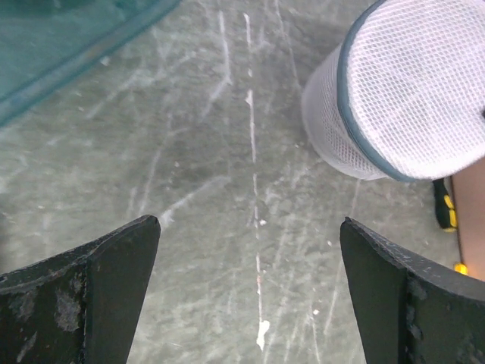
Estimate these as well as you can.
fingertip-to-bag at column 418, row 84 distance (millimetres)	201
